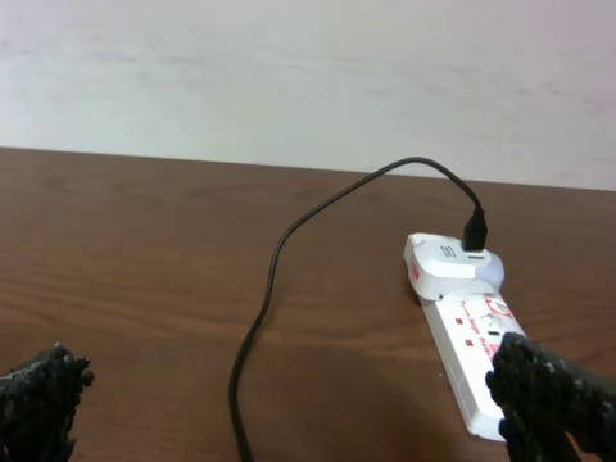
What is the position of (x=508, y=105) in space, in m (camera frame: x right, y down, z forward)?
(0.265, -0.167, 0.574)

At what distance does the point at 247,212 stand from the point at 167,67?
231 millimetres

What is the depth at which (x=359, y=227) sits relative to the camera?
47.9 centimetres

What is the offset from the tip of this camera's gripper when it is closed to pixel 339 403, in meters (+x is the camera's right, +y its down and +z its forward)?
(0.029, 0.081, 0.186)

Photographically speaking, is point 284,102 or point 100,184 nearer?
point 100,184

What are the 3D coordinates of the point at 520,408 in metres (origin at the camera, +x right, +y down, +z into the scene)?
(0.043, 0.036, 0.089)

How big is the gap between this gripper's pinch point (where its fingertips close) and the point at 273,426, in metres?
0.19

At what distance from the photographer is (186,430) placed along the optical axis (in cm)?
25.2

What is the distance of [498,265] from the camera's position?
34.2 cm

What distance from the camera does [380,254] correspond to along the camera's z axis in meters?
0.44

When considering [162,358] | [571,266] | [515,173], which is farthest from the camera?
[515,173]

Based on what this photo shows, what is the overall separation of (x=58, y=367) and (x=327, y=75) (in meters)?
0.53

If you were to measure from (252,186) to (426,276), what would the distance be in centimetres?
28.7

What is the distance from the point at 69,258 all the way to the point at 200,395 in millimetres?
211

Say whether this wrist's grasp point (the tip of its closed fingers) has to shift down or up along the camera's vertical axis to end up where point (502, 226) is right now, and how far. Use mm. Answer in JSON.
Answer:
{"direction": "up", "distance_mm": 40}

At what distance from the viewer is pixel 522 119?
0.58 meters

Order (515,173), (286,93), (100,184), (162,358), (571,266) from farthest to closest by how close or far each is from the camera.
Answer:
(515,173), (286,93), (100,184), (571,266), (162,358)

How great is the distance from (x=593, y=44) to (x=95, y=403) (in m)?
0.66

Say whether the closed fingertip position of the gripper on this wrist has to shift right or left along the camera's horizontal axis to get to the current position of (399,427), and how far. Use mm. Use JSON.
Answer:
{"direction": "right", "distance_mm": 66}

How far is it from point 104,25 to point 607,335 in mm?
633

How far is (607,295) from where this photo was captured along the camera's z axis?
41.3cm

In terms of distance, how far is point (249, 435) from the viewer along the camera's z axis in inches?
10.00

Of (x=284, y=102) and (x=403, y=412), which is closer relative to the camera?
(x=403, y=412)

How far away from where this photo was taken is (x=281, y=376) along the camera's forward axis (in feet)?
0.96

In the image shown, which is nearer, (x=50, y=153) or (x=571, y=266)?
(x=571, y=266)

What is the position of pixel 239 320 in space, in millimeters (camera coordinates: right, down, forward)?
(-57, 73, 337)

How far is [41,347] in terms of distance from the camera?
11.53 inches
